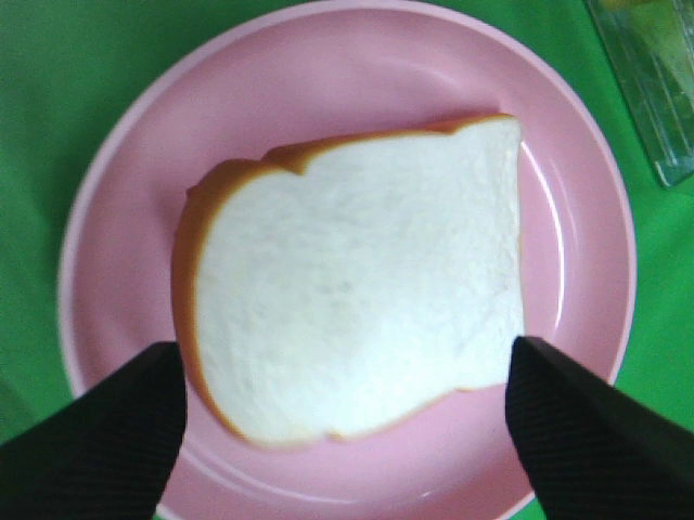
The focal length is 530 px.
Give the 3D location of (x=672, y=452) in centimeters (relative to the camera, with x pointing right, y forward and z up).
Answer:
(4.5, 7.4, -2.9)

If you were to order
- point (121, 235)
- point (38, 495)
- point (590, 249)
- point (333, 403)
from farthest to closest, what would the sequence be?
1. point (590, 249)
2. point (333, 403)
3. point (121, 235)
4. point (38, 495)

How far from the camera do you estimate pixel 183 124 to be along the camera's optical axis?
0.17 meters

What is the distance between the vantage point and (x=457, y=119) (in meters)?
0.20

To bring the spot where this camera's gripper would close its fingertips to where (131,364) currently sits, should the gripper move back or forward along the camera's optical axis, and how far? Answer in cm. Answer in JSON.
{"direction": "back", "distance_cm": 1.7}

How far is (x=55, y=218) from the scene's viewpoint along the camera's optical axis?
182 millimetres

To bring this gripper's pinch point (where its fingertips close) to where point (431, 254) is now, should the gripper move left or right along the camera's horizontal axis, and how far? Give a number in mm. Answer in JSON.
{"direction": "right", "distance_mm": 31}

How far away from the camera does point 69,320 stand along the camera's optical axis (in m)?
0.16

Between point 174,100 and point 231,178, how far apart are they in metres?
0.03

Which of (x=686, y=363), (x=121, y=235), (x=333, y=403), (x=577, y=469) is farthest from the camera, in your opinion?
(x=686, y=363)

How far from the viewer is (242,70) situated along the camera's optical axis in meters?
0.17

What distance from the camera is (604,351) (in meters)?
0.22

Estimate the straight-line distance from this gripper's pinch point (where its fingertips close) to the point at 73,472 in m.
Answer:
0.06

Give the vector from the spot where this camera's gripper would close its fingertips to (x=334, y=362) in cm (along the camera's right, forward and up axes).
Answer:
(-0.4, 6.8, -1.3)

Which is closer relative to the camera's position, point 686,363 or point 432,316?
point 432,316

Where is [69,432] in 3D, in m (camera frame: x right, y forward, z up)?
(-0.041, 0.080, -0.029)

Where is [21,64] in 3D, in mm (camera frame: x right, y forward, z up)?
(-104, 173, 55)

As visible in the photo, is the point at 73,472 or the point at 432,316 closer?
the point at 73,472

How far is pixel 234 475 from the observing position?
200mm

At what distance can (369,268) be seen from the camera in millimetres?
186

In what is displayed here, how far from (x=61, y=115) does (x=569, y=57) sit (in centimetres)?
19.9

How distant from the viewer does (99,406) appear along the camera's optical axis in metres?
0.09

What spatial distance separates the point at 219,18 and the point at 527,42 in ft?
0.41

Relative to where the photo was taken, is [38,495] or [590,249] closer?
[38,495]

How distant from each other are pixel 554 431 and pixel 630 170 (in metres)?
0.18

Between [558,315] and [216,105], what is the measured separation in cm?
16.5

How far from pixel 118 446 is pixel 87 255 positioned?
9.0 cm
